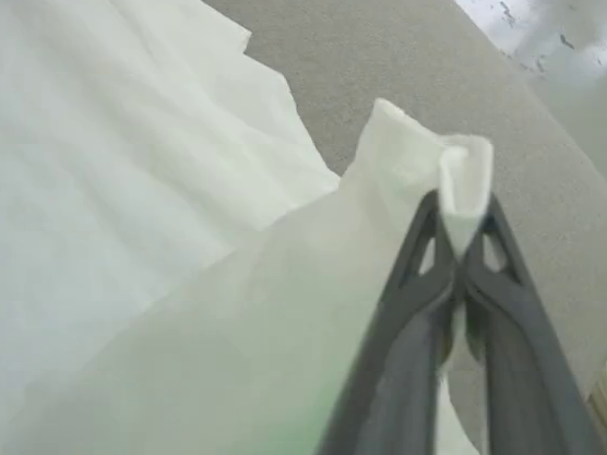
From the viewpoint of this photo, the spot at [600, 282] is 0.351 metres away.
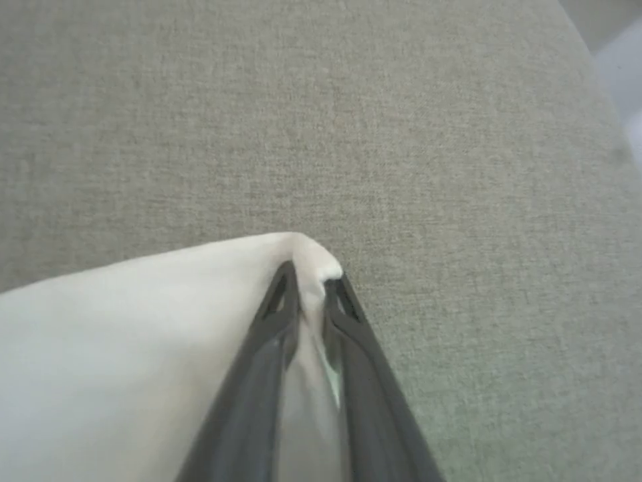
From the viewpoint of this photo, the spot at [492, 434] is 0.101 metres away.
